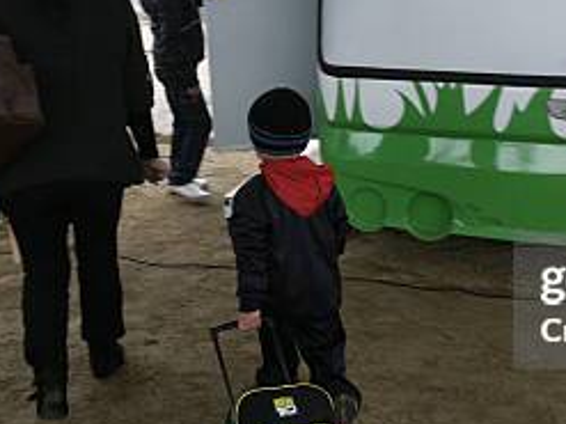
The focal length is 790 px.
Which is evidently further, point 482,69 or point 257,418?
point 482,69

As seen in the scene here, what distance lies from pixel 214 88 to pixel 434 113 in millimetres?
1221

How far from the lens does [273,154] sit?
2.34 m

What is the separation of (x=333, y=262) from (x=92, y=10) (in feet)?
3.66

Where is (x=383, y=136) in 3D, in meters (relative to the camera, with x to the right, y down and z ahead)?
(0.42, -0.32, 3.26)

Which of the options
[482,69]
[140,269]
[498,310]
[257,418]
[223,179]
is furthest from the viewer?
[223,179]

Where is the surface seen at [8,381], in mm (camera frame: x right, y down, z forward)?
(-1062, 656, 3350)

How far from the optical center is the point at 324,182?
241cm

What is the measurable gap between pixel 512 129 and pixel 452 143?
256mm

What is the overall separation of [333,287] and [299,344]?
10.2 inches

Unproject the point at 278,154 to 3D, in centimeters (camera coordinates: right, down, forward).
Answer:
(-1, -17, 234)

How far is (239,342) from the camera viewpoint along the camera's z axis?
3.56m

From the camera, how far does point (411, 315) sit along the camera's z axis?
3710mm

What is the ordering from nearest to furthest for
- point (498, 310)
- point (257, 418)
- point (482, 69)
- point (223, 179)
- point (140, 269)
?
point (257, 418), point (482, 69), point (498, 310), point (140, 269), point (223, 179)

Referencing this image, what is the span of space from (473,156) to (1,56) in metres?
1.75

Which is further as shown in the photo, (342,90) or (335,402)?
(342,90)

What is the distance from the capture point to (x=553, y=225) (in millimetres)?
3101

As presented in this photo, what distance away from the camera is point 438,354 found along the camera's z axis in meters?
3.34

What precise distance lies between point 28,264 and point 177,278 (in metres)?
1.44

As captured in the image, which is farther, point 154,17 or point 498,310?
point 154,17

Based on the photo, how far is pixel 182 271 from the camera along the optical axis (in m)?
4.32

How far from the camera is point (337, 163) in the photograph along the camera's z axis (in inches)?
135

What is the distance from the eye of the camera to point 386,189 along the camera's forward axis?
3.36 meters
